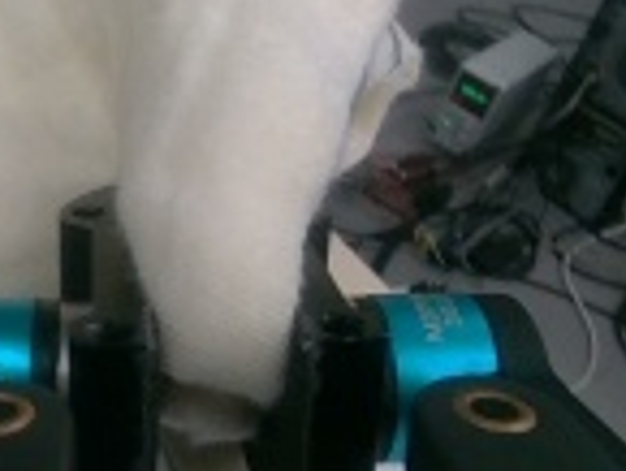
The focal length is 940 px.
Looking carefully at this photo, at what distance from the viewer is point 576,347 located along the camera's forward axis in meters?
1.439

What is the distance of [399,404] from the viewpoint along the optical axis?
8.1 cm

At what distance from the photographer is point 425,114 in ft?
5.714

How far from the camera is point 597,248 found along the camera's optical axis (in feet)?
5.261

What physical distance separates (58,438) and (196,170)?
0.031 m

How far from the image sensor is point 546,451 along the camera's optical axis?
70 millimetres

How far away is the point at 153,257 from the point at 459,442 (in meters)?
0.031

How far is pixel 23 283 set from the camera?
11.4 cm

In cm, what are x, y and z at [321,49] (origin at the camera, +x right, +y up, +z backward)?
(0.0, 1.8, -9.5)

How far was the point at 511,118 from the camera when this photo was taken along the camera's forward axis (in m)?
1.658

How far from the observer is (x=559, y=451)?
0.229ft

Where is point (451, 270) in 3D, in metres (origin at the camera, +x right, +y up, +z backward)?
(0.192, -0.051, -1.469)

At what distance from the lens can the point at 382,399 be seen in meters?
0.081

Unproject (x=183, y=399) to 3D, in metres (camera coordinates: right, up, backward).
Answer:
(-0.012, -0.016, -0.089)
